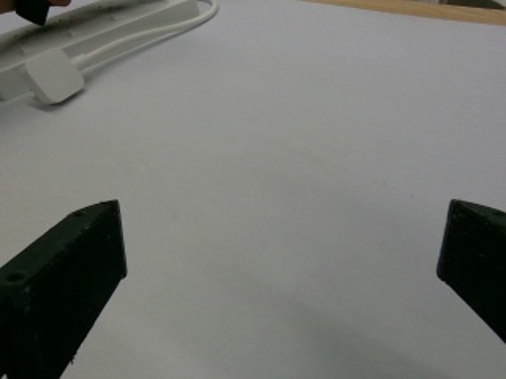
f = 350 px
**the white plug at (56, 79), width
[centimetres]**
About 3.7cm.

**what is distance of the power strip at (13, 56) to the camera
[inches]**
About 11.7in.

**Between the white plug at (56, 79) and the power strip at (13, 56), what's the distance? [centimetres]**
About 6.5cm.

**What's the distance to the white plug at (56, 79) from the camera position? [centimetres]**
About 27.1cm.

